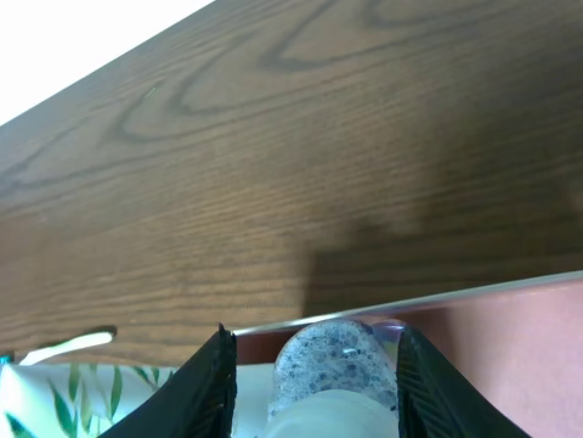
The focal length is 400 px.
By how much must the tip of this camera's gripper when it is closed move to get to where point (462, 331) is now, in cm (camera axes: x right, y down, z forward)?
(9.4, 3.2, 13.1)

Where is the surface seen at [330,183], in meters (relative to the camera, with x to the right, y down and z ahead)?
(0.030, -0.027, 0.293)

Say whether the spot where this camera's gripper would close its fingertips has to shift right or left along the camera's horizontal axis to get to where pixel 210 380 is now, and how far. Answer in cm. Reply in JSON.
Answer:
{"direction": "left", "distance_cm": 2.2}

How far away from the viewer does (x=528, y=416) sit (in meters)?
0.201

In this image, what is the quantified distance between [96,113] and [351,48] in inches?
12.17

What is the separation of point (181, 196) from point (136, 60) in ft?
0.619

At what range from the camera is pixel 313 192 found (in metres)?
0.299

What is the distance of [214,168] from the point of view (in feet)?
1.160

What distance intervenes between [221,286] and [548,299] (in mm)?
229

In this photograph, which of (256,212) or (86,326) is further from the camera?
(86,326)

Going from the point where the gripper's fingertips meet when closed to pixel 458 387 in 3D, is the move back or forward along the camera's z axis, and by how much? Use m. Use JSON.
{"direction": "back", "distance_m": 0.028}

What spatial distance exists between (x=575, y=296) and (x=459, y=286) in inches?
2.36

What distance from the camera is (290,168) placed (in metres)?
0.314

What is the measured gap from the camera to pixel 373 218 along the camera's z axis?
270 mm

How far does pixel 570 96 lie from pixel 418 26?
118 millimetres

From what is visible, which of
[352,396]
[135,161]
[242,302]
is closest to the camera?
[352,396]

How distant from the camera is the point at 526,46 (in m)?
0.243

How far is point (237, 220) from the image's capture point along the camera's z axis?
1.078 ft

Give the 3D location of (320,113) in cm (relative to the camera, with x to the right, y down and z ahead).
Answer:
(2.3, -8.3, 31.1)

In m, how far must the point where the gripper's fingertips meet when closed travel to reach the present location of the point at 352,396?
0.024

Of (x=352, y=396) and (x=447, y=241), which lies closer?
(x=352, y=396)

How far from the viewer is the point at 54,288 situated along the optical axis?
0.428 metres

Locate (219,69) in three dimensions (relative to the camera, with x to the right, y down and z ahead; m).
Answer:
(-0.068, -0.141, 0.378)

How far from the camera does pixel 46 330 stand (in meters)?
0.419

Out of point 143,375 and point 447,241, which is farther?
point 447,241

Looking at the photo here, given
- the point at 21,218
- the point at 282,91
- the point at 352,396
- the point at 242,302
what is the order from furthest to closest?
the point at 21,218 > the point at 282,91 > the point at 242,302 > the point at 352,396

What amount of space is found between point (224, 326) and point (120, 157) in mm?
223
